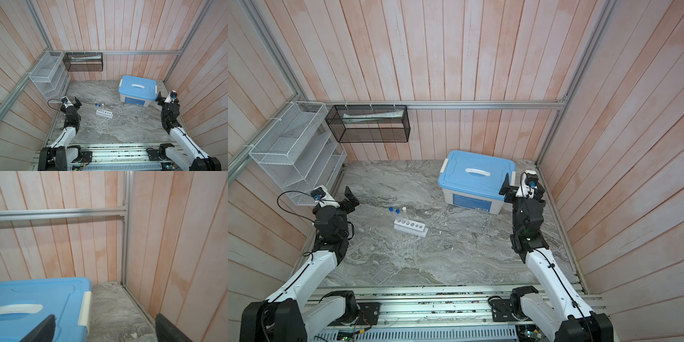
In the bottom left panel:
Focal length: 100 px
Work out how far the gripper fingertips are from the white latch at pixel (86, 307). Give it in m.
0.156
